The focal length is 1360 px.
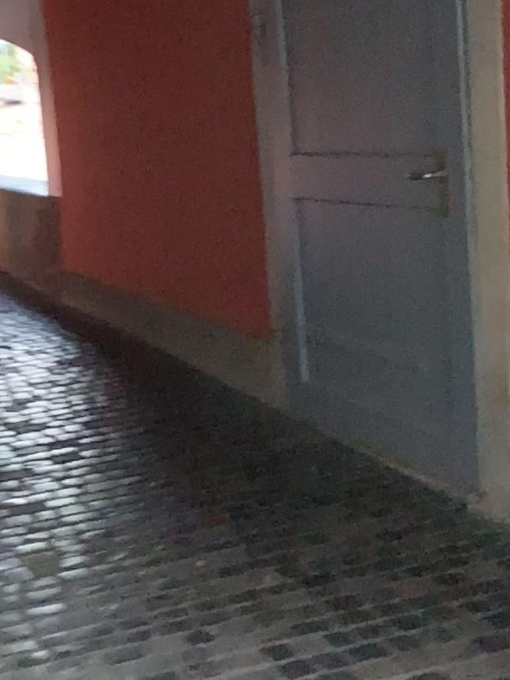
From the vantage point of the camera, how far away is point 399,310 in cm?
451

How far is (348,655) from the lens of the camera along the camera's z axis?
3285mm

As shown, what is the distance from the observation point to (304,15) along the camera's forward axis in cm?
483

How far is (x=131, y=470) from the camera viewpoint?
472 cm

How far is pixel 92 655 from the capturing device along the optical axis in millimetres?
3336

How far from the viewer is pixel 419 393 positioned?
14.7ft

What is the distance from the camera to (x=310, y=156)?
495 centimetres

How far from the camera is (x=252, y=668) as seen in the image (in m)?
3.24
